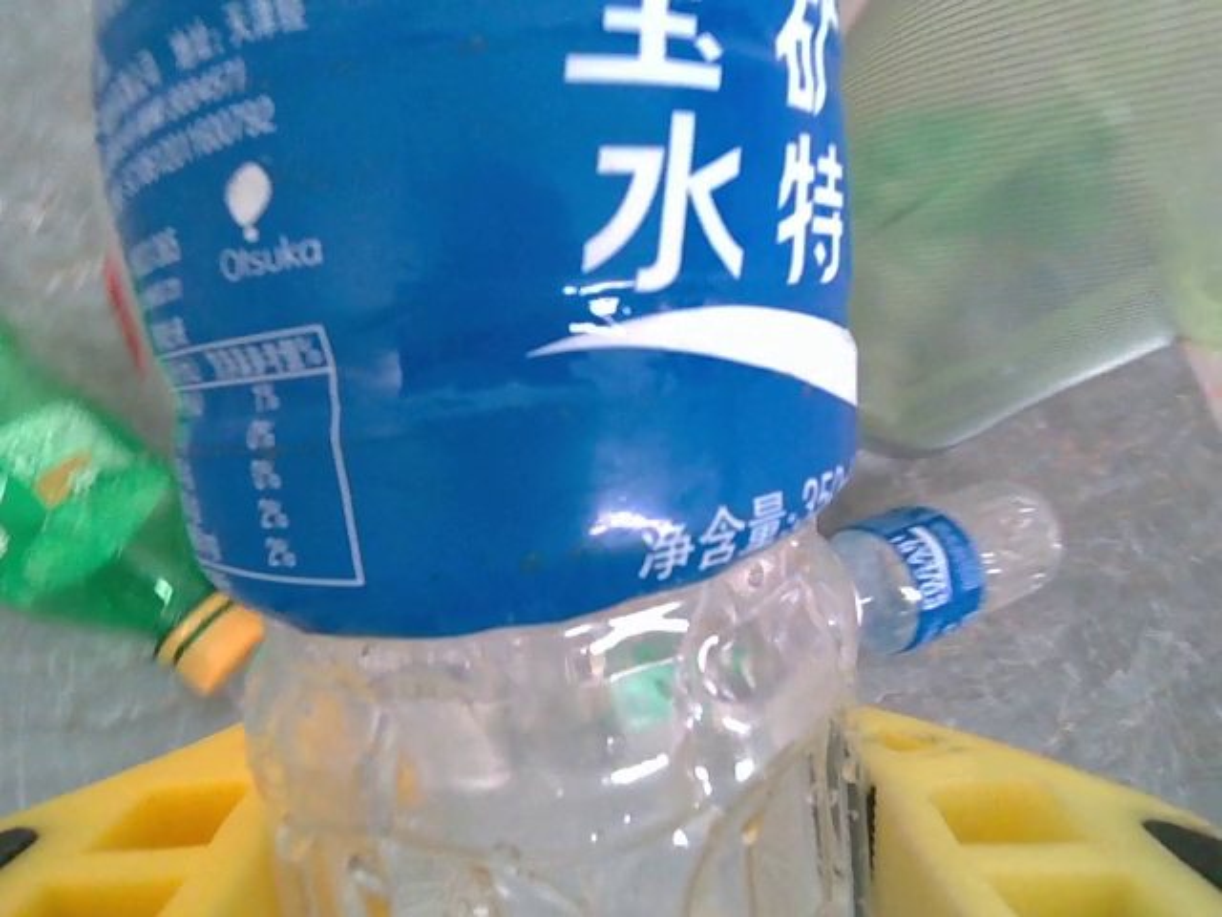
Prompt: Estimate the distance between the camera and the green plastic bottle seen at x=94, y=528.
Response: Roughly 22.3 cm.

